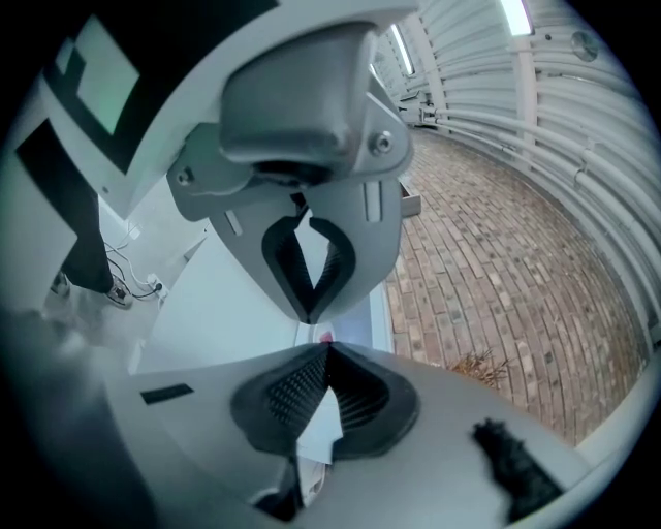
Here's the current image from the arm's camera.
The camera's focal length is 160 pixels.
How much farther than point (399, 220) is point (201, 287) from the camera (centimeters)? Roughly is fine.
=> 13 cm
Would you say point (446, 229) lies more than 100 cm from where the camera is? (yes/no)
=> no
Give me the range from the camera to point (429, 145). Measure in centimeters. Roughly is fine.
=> 162 cm
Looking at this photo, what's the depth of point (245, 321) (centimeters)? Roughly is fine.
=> 27 cm
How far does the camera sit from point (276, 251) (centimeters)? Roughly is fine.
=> 10 cm
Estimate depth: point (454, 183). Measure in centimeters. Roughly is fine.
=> 94 cm
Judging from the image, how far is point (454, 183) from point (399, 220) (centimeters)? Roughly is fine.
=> 140 cm
